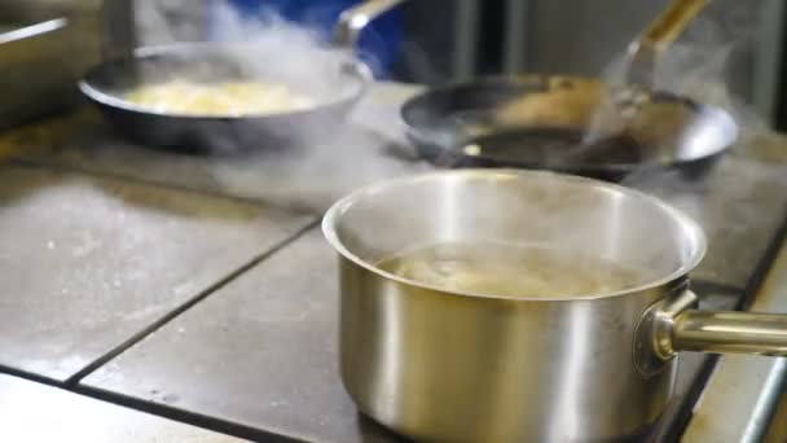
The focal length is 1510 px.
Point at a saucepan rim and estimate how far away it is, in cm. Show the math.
Position in the image: (620, 189)
Endpoints: (322, 220), (706, 244)
Apparent size = sqrt((706 - 322)**2 + (244 - 220)**2) = 385 px
Physical size ~ 21.1 cm
Depth = focal length * physical size / apparent size = 1510 * 21.1 / 385 = 82.8 cm
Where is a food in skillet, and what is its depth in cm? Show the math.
Position in the image: (219, 99)
Endpoints: (124, 97), (313, 102)
Apparent size = sqrt((313 - 124)**2 + (102 - 97)**2) = 189 px
Physical size ~ 16.1 cm
Depth = focal length * physical size / apparent size = 1510 * 16.1 / 189 = 128.6 cm
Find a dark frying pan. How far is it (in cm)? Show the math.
Position in the image: (563, 127)
Endpoints: (403, 117), (734, 137)
Apparent size = sqrt((734 - 403)**2 + (137 - 117)**2) = 332 px
Physical size ~ 27.3 cm
Depth = focal length * physical size / apparent size = 1510 * 27.3 / 332 = 124.2 cm
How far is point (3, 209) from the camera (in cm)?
109.2
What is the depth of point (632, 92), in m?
1.260
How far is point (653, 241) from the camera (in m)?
0.872
